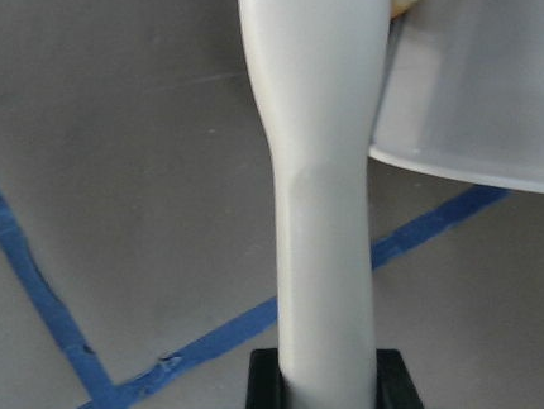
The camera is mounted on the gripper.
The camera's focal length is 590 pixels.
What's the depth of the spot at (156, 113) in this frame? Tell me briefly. 9 inches, roughly.
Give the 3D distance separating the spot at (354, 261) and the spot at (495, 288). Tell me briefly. Estimated: 4 inches.
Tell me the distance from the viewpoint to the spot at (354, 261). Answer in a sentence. The spot at (354, 261) sits about 6 inches away.
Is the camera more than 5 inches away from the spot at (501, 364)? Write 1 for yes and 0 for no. 1
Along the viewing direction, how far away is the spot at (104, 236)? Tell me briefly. Around 9 inches.
